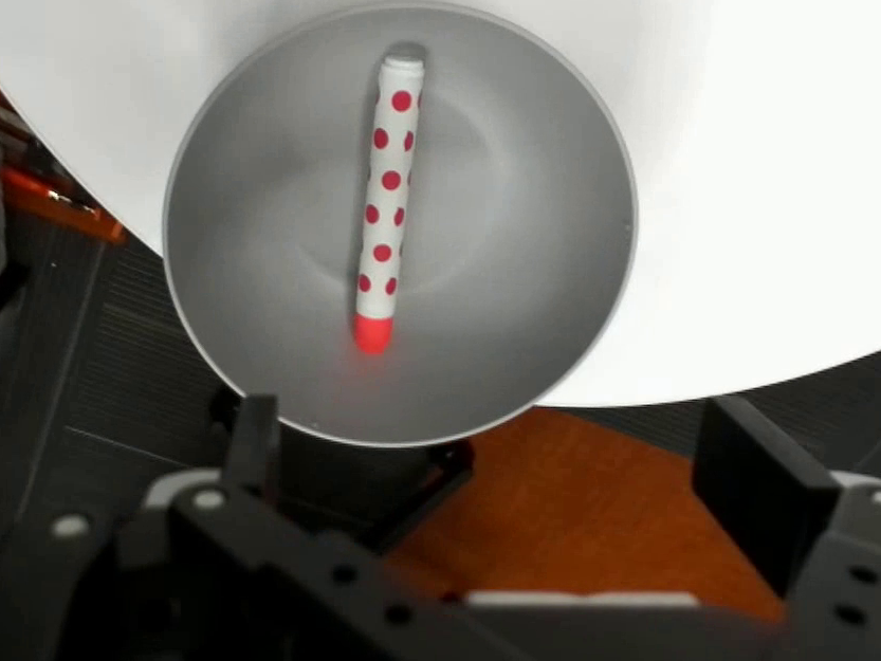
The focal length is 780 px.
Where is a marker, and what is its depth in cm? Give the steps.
Location: (386, 203)
Opposite edges: (367, 353), (403, 57)
Size in pixels = √((403 − 367)² + (353 − 57)²) = 298 px
Actual size ≈ 12.3 cm
Depth = focal length × actual size ÷ size in pixels = 780 × 12.3 ÷ 298 = 32.2 cm
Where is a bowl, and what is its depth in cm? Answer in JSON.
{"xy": [533, 218], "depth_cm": 32.6}
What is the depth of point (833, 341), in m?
0.374
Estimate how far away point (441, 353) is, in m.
0.338
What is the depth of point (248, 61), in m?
0.243
